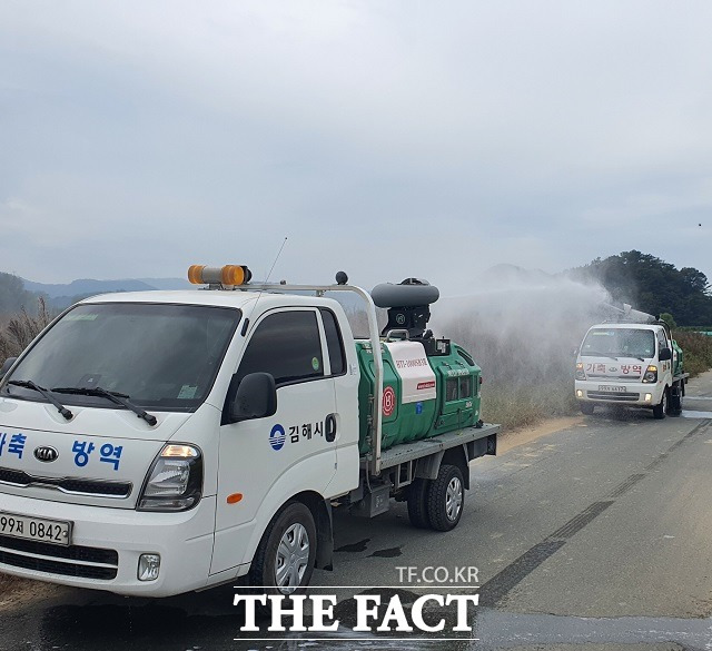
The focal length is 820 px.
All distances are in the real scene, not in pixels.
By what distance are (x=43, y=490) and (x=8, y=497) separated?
0.26 metres

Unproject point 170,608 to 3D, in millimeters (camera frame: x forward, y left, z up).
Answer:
(5371, 1217, -1856)

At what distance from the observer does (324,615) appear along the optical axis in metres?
5.32

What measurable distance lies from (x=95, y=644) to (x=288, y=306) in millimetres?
2398

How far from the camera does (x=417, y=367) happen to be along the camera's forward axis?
7.14 metres

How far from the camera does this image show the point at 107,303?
223 inches

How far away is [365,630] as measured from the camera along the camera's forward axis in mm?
5180

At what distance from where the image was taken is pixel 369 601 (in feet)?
18.8

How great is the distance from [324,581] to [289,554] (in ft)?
3.39

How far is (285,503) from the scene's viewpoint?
516 centimetres

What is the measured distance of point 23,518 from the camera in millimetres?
4504

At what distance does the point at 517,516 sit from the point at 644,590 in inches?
91.1

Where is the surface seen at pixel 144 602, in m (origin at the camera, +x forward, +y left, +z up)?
(5.43, 1.41, -1.84)

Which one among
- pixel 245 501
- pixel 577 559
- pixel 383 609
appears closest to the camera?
pixel 245 501

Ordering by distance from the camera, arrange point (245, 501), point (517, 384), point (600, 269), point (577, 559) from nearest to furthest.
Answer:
point (245, 501), point (577, 559), point (517, 384), point (600, 269)

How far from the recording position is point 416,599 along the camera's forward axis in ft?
19.0

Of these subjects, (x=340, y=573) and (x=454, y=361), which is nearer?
(x=340, y=573)

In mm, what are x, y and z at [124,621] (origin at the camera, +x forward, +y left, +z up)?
(5121, 1453, -1853)

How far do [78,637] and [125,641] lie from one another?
12.1 inches

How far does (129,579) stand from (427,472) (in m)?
3.52

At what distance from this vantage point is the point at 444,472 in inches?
296

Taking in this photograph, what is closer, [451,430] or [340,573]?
[340,573]

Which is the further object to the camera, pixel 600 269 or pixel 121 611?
pixel 600 269
